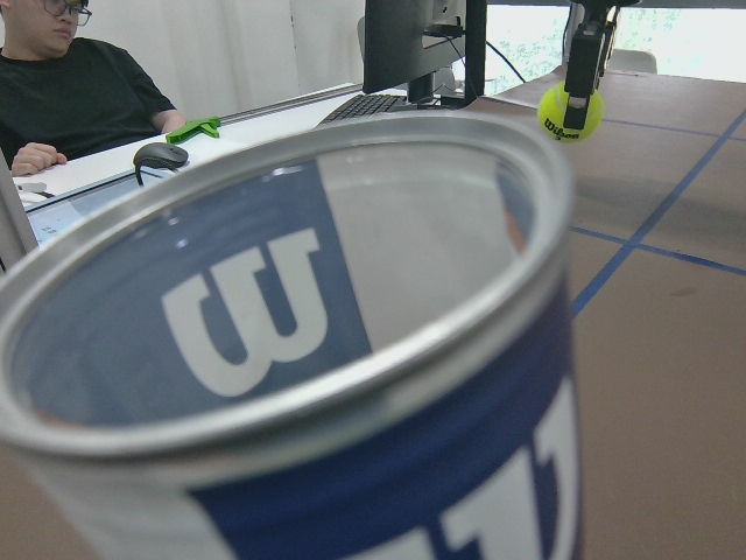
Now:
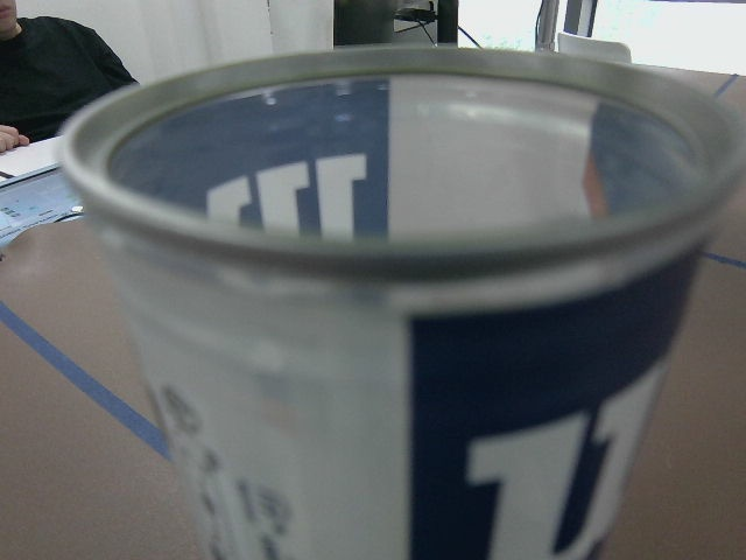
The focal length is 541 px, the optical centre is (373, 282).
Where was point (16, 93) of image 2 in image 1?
[53, 113]
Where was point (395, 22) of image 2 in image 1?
[424, 38]
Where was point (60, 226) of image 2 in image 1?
hidden
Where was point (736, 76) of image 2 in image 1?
out of view
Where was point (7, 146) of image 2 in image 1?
[45, 164]
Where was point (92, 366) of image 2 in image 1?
hidden
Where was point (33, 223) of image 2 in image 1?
hidden
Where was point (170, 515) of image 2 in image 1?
hidden
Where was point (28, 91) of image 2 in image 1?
[64, 111]
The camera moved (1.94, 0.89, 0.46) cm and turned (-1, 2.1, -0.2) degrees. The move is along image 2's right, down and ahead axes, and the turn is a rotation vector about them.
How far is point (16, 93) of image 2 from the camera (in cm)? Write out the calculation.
In image 1: (53, 113)
Lens distortion: small
With the camera's turn undone = (53, 113) rotated by (1, -2.1, 0.2) degrees = (24, 97)
Parallax in x = 24 - 16 = 8 px, too small to triangulate
Estimated depth ≈ 131.1 cm
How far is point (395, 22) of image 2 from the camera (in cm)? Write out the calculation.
In image 1: (424, 38)
Lens distortion: small
With the camera's turn undone = (424, 38) rotated by (1, -2.1, 0.2) degrees = (405, 27)
Parallax in x = 405 - 395 = 10 px
Pixels from centre = 405 - 373 = 32 px
Depth = (focal length * move right - pixels from centre * move ahead) / parallax = (541 * 1.94 - 32 * 0.46) / 10 = (1049.54 - 14.72) / 10 = 1034.82 / 10 = 103.5 cm
